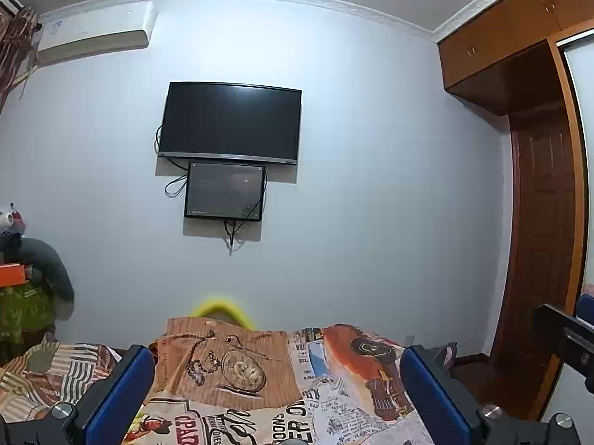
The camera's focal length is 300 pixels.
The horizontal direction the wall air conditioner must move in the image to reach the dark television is right.
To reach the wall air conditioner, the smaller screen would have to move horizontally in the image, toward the left.
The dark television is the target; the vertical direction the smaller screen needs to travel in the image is up.
